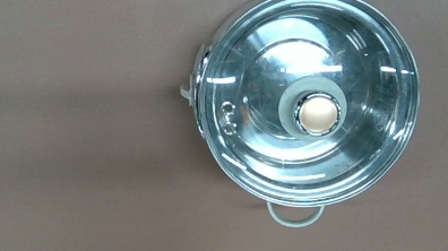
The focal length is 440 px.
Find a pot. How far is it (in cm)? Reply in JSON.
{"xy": [309, 112], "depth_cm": 43.3}
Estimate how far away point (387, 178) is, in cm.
63.6
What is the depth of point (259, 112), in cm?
56.2
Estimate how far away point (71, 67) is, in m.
0.61
